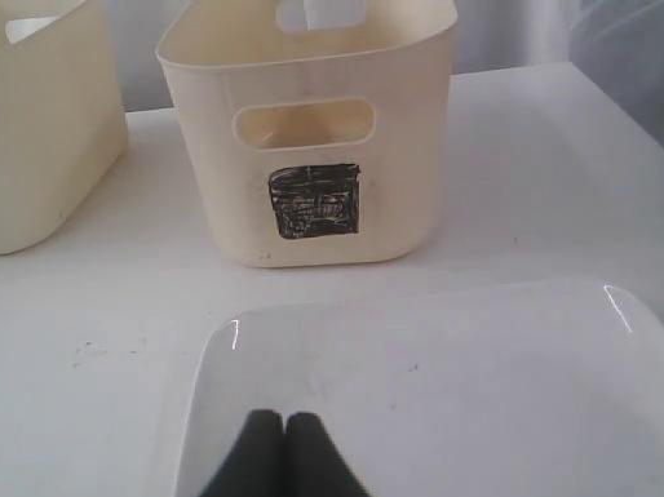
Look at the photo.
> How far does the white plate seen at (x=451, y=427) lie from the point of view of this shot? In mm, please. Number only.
322
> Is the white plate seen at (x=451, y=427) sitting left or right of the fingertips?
right
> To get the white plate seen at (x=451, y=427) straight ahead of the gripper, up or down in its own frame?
down
